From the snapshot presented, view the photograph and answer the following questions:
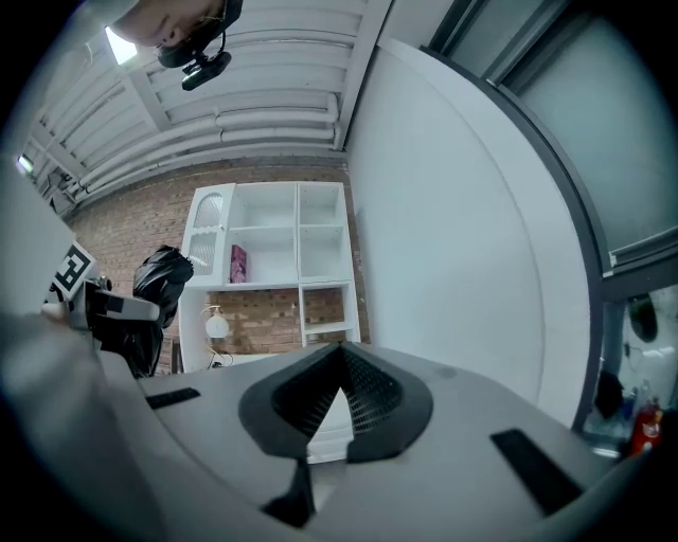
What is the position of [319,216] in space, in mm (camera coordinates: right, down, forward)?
(-179, -386, 1110)

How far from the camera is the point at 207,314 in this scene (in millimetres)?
849

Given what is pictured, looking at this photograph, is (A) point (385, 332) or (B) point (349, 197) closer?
(A) point (385, 332)

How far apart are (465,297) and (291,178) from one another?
139.5cm

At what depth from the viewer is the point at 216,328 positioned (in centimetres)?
70.7

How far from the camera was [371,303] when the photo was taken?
102.3cm

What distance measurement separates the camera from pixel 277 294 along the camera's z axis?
1.03m

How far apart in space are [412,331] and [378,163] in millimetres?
868

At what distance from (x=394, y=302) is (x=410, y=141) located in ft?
2.29

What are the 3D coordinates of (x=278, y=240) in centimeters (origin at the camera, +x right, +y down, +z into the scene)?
(-42.4, -18.6, 97.0)

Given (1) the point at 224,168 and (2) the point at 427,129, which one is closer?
(2) the point at 427,129

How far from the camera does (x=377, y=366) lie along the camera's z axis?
0.07 m

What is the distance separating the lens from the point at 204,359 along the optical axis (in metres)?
0.72

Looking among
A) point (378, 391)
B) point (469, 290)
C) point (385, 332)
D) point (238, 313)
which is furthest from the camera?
point (238, 313)

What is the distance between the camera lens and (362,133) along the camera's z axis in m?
0.93

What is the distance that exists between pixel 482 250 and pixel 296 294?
102.1cm

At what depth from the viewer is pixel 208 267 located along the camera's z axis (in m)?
0.69

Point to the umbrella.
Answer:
(159, 281)
